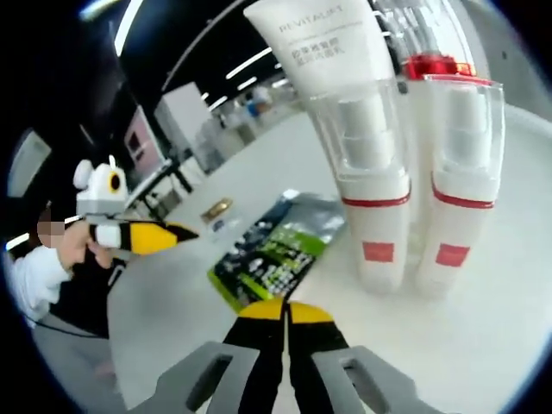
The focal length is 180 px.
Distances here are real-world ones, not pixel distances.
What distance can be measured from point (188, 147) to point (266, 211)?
14.421ft

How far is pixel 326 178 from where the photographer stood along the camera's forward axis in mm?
251

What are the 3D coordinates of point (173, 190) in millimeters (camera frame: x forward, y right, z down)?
(1647, -1184, -267)

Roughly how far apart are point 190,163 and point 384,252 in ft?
7.120

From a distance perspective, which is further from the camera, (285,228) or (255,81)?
(255,81)

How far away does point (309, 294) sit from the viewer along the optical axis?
0.429 ft

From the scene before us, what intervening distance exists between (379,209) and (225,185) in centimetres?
41.6

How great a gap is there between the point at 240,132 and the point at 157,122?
2648 millimetres

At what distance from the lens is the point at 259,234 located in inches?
8.09

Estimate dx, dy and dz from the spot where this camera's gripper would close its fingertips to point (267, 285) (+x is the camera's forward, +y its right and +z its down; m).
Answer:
(0.019, -0.027, 0.004)

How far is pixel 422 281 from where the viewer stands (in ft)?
0.248

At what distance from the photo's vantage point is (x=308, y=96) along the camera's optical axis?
0.239 ft

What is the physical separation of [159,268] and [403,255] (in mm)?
352

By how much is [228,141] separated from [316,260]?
3.575 metres

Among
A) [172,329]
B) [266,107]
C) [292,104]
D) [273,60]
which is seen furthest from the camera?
[273,60]

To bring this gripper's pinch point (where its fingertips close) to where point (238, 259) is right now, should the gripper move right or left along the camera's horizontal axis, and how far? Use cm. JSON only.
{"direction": "left", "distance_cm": 6.3}

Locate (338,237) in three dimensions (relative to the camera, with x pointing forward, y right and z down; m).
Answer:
(0.160, 0.047, 0.020)

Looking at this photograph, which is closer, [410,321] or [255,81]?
[410,321]

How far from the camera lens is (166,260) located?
0.909ft

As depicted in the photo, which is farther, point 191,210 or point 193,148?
point 193,148

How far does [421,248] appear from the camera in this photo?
11.2 cm

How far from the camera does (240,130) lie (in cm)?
306.1

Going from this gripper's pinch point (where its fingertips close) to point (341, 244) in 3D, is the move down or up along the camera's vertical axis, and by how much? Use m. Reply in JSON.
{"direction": "up", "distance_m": 0.030}

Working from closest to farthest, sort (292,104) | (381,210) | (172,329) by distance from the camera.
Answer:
(381,210) → (172,329) → (292,104)

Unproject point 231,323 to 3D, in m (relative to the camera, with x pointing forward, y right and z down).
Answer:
(0.135, -0.048, 0.094)

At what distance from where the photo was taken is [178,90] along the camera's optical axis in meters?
3.046

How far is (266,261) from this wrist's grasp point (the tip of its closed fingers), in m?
0.052
